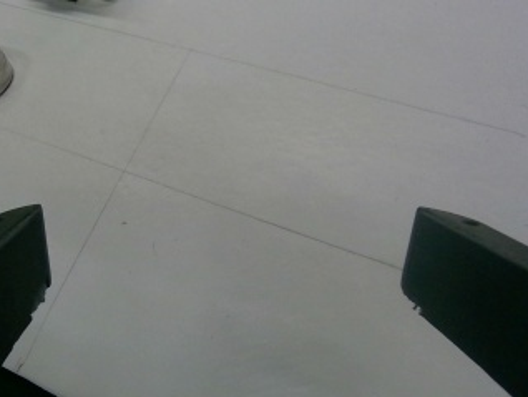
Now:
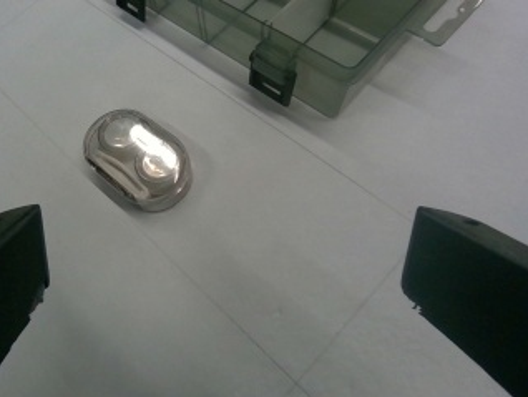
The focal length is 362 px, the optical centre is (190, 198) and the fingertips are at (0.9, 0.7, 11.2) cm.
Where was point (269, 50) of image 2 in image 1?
out of view
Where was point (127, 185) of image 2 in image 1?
out of view
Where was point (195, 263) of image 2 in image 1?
[30, 126]
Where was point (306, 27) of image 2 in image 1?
out of view
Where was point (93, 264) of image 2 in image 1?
out of view
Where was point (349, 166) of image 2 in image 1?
[131, 28]
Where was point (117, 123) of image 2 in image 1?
out of view
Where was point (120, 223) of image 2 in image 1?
out of view
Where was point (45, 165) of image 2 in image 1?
out of view
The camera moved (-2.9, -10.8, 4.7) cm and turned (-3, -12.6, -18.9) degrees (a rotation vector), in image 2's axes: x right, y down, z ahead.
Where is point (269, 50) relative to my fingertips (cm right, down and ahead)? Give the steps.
In image 1: out of view, so can't triangulate
Depth by eye ~ 18.1 cm
Right of the camera = (x - centre x) * depth / focal length = (269 - 190) * 18.1 / 362 = 4.0 cm
Down from the camera = (y - centre y) * depth / focal length = (50 - 198) * 18.1 / 362 = -7.4 cm
Offset = (right, down, depth) - fingertips = (4.0, -7.4, 18.1) - (0.9, 0.7, 11.2) = (3.1, -8.1, 6.9) cm
If I closed now, would that point be between the fingertips? no
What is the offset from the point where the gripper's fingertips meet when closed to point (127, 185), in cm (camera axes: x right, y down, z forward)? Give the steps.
In image 1: out of view, so can't triangulate
Depth by eye ~ 18.5 cm
Right of the camera = (x - centre x) * depth / focal length = (127 - 190) * 18.5 / 362 = -3.2 cm
Down from the camera = (y - centre y) * depth / focal length = (185 - 198) * 18.5 / 362 = -0.7 cm
Offset = (right, down, depth) - fingertips = (-3.2, -0.7, 18.5) - (0.9, 0.7, 11.2) = (-4.1, -1.4, 7.3) cm
If I closed now, would that point be between the fingertips? no
